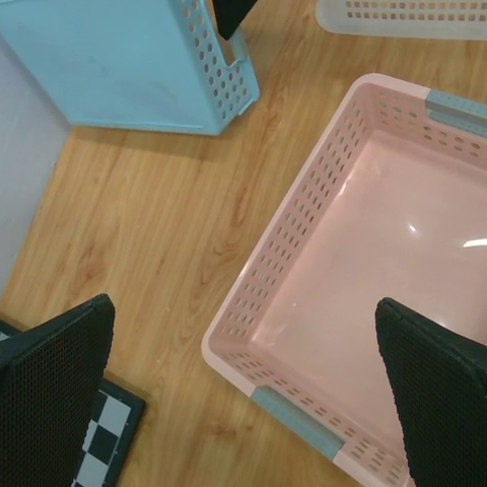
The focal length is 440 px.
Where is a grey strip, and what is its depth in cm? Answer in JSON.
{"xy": [319, 436], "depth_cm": 33.6}
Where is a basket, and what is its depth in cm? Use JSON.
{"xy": [444, 197], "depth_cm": 42.1}
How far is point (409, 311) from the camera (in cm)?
12.5
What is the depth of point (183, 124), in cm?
53.5
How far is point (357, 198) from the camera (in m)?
0.454
